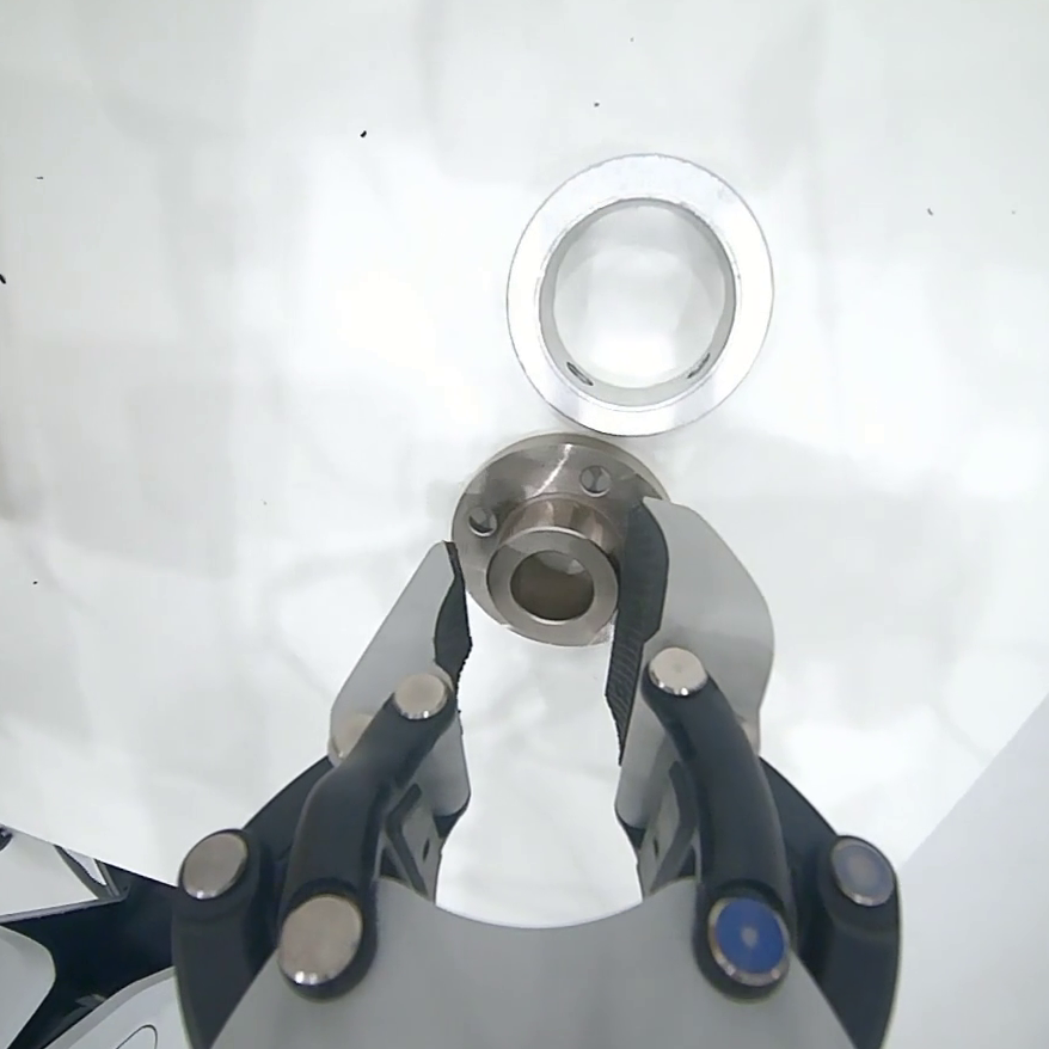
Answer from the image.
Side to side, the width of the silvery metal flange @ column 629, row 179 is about 0.050 m.
